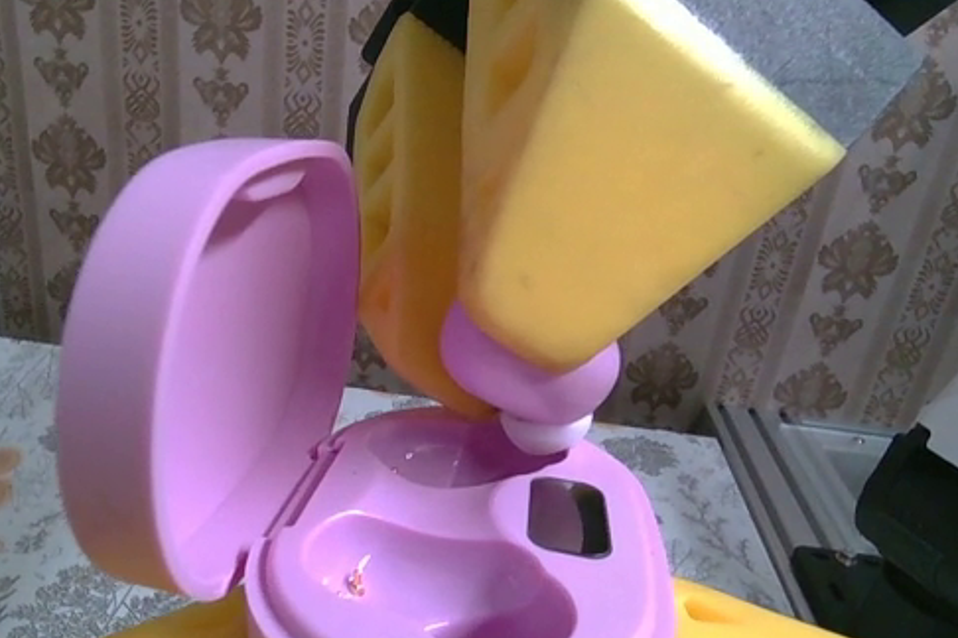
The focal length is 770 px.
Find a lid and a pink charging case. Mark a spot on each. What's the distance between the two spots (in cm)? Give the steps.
Lid: pixel (207, 341), depth ≈ 7.9 cm
Pink charging case: pixel (462, 609), depth ≈ 7.8 cm
Gap in the image plane ≈ 3.8 cm
Depth gap = 7.9 - 7.8 = 0.1 cm
Straight-line distance = sqrt(gap in the image plane^2 + depth gap^2) = sqrt(3.8^2 + 0.1^2) = 3.8 cm
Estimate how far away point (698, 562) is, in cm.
52.0
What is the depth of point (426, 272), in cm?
9.9
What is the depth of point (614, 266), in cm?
7.7
